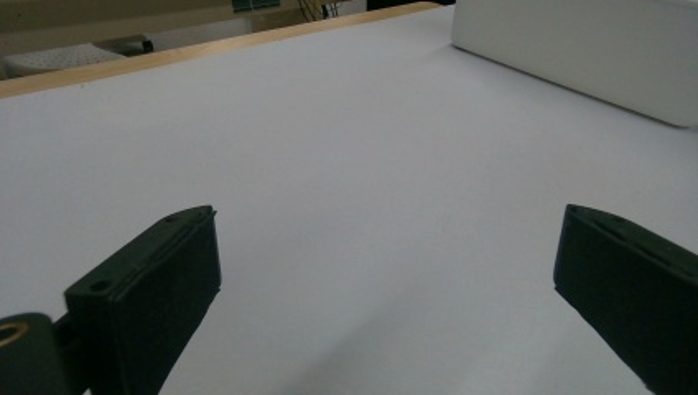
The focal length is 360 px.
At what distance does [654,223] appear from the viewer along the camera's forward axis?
22.3cm

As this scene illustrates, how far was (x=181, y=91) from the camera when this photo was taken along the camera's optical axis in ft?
1.05

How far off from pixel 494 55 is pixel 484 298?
1.063 ft

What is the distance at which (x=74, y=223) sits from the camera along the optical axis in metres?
0.20

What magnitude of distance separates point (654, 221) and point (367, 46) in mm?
329

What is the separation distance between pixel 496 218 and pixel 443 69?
0.746 feet

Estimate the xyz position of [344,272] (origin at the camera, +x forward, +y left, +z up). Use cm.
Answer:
(18.4, 0.2, -3.8)

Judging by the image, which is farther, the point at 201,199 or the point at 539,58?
the point at 539,58

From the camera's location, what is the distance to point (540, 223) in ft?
0.72

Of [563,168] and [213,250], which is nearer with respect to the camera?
[213,250]

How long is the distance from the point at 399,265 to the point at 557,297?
80mm

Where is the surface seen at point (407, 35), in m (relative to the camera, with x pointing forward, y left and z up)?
(0.468, -0.076, 0.214)

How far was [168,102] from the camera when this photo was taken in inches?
11.96

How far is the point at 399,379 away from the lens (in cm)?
14.5

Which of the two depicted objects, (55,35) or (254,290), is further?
(55,35)

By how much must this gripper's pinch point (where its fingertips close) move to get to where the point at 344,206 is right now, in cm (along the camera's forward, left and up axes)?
(10.6, 1.2, 0.2)

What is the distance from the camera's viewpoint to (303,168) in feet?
0.81

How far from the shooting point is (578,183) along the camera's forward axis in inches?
9.84

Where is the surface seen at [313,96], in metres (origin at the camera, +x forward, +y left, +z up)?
(0.325, 0.033, 0.092)

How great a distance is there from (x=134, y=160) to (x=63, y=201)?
4.8 centimetres

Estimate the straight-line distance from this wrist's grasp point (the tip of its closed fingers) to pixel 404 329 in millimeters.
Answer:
73

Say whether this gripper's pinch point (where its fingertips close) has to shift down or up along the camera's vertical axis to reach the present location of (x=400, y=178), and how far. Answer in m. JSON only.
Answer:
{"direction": "up", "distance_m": 0.020}

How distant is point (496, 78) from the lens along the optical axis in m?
0.38

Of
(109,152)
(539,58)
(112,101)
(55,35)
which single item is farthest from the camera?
(55,35)

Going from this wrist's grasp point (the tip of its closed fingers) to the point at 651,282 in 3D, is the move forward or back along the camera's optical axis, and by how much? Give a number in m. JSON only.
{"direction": "back", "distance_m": 0.048}

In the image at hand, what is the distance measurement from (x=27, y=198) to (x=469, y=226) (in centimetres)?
26.4

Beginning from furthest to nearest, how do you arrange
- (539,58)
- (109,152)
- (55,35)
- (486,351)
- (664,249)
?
(55,35)
(539,58)
(109,152)
(486,351)
(664,249)
